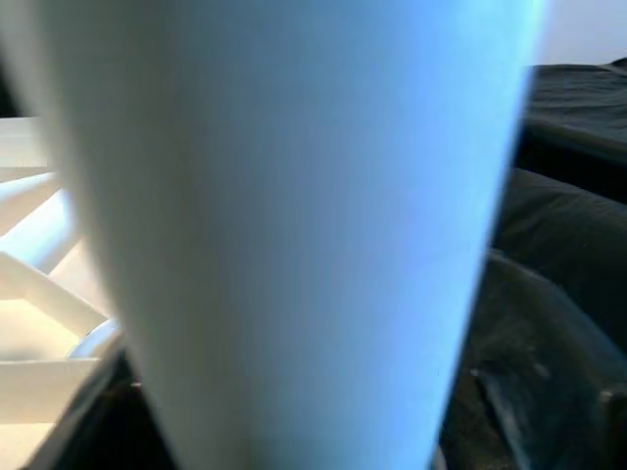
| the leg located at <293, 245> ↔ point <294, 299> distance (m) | 0.008 |
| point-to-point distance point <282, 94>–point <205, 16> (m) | 0.013 |
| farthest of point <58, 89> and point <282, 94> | point <58, 89> |
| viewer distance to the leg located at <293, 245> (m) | 0.049 |
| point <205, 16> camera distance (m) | 0.044 |
